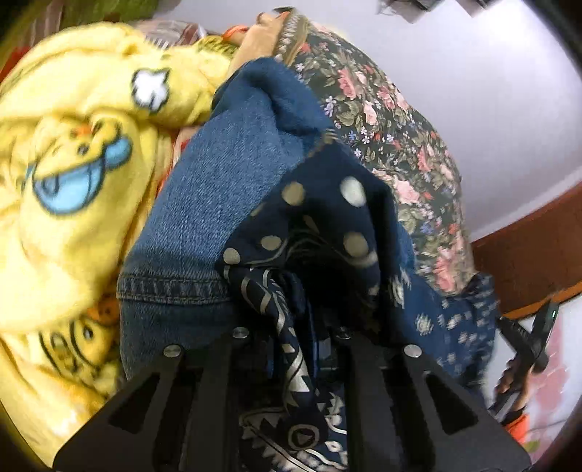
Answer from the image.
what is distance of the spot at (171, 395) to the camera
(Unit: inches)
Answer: 1.8 in.
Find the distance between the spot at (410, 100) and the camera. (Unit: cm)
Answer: 94.6 cm.
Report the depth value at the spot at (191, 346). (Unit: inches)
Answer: 3.0 in.
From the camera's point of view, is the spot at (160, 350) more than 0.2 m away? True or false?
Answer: False.
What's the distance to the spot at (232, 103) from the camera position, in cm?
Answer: 10.6 cm.
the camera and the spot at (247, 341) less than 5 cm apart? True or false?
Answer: False.
